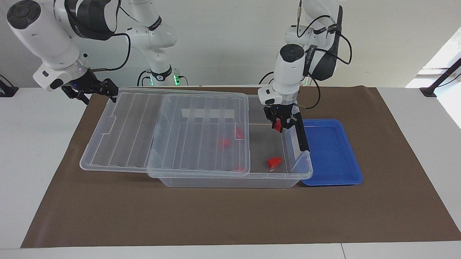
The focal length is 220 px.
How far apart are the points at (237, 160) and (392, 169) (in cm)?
71.3
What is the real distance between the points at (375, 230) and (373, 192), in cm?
15.3
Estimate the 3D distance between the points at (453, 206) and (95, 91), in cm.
139.3
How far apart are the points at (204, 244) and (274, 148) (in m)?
0.497
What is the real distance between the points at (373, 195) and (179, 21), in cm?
154.8
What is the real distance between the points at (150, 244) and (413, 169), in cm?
113.0
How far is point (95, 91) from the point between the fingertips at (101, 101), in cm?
8.4
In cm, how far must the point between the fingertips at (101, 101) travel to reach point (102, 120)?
12.1
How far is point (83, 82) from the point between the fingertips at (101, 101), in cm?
14.8
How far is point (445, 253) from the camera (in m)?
0.788
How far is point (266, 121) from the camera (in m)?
1.110
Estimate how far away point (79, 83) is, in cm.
61.9
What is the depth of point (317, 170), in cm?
95.3
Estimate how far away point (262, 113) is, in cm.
114.0
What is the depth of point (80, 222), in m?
0.819
